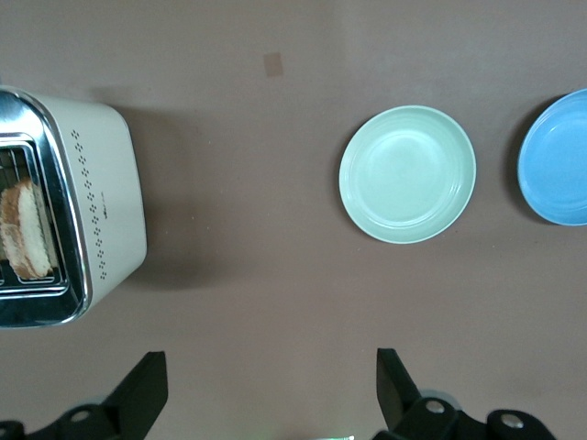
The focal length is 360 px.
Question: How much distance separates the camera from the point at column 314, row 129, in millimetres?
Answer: 515

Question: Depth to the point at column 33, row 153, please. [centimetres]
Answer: 34.0

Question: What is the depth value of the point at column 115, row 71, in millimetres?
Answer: 491

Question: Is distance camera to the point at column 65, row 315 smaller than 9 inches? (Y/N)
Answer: N.

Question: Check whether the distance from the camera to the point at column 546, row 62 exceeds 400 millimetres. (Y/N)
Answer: Y.

